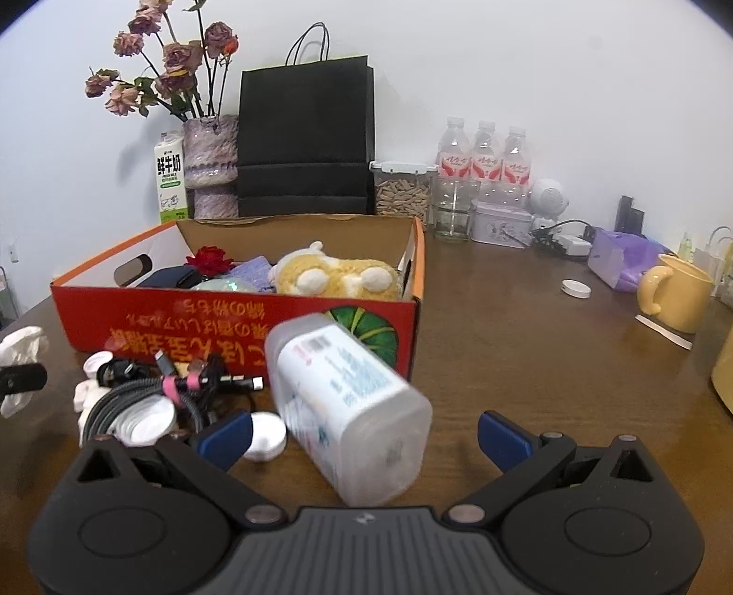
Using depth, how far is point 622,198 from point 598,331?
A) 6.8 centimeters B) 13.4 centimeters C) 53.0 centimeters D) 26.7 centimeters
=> C
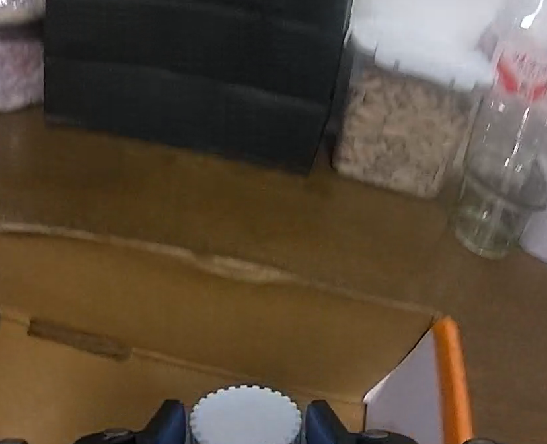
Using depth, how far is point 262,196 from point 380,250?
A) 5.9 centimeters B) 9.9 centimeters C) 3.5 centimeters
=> B
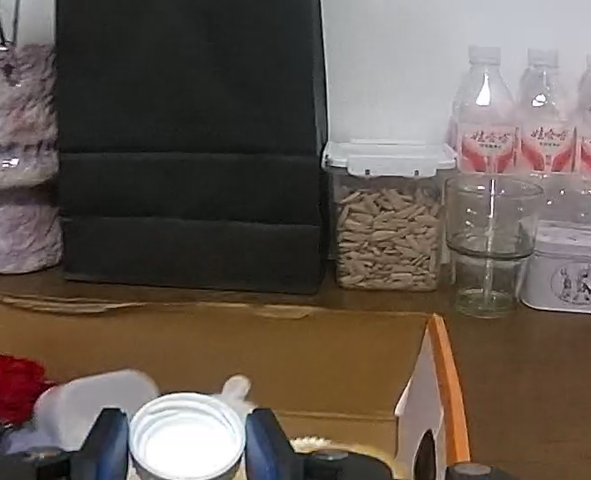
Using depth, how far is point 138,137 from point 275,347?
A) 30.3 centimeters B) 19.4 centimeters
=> A
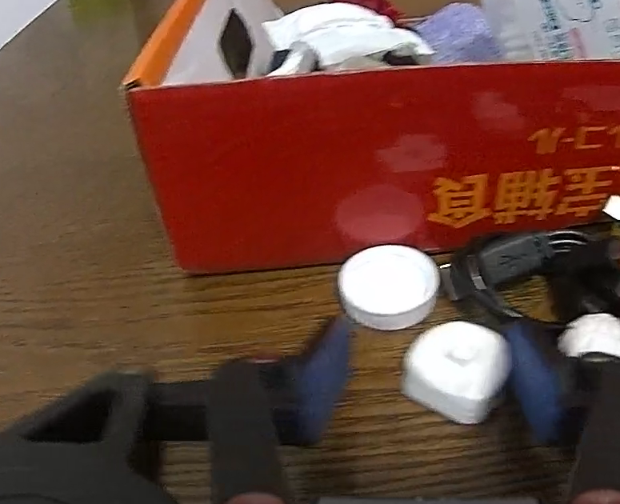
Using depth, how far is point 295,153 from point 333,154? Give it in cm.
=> 1.1 centimeters
